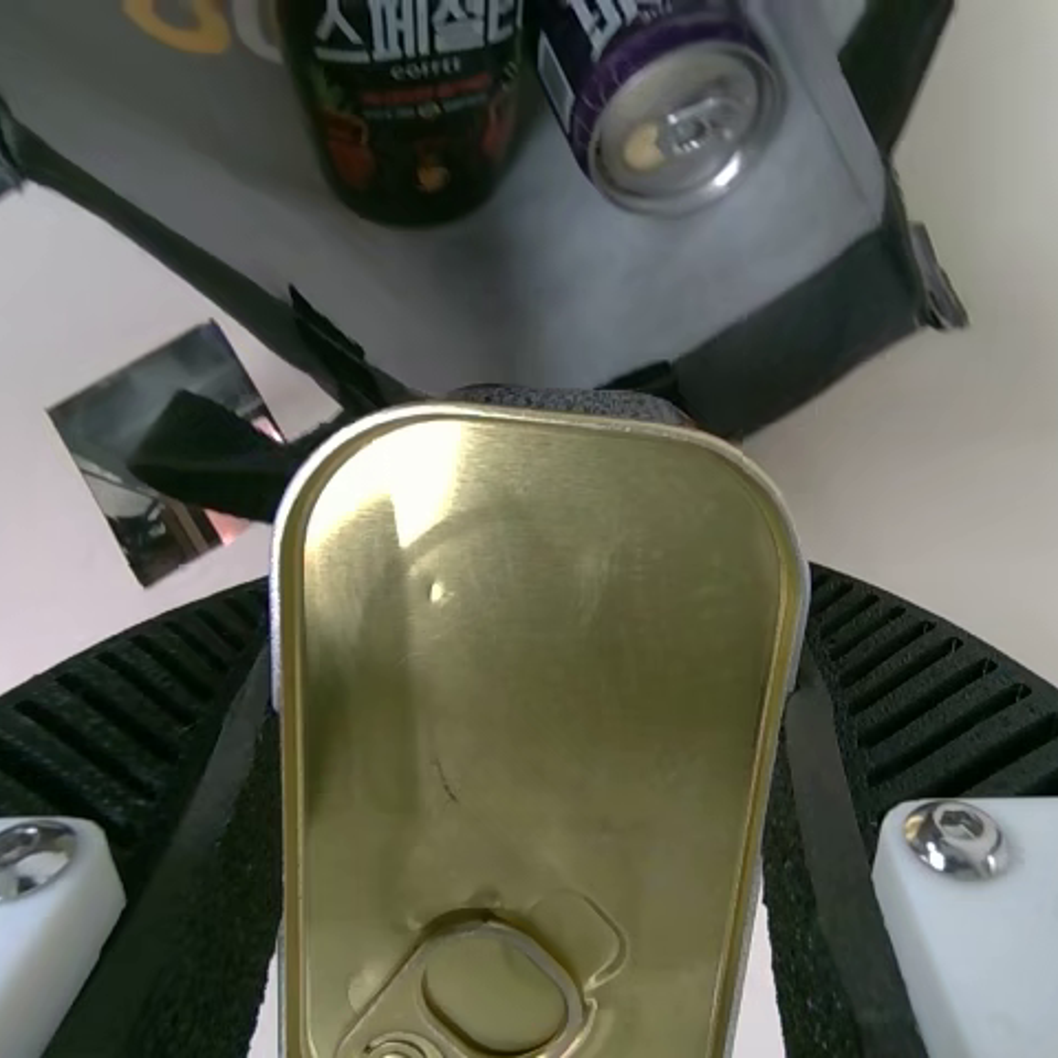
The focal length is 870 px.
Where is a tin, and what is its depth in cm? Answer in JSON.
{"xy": [538, 752], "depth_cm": 9.7}
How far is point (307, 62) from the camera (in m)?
0.220
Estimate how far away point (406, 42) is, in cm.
21.3
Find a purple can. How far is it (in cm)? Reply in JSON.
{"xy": [668, 113], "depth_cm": 22.2}
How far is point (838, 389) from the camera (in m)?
0.279
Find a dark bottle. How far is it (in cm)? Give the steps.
Pixel: (406, 98)
Edges: (307, 113), (519, 113)
Span in pixels = 519 - 307 = 212 px
Physical span ≈ 6.0 cm
Distance from the camera = focal length · physical span / span in pixels = 870 · 6.0 / 212 = 24.6 cm
